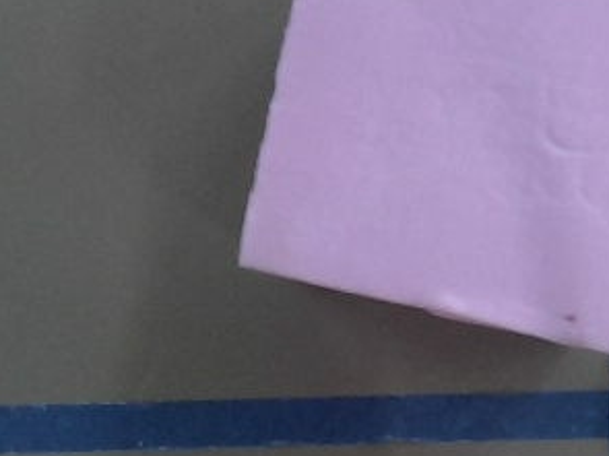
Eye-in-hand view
What's the range from the camera to the pale pink-lilac foam cube located at (508,100) (metres)?
0.131 m
distance from camera to the spot at (242,157) (metres)?
0.193 m
Checking: how far is the pale pink-lilac foam cube located at (508,100) from the spot at (79,106) (metres)?
0.097 m
Has the spot at (116,124) got more than 0.41 m of space between it and the camera? Return a boolean.
false
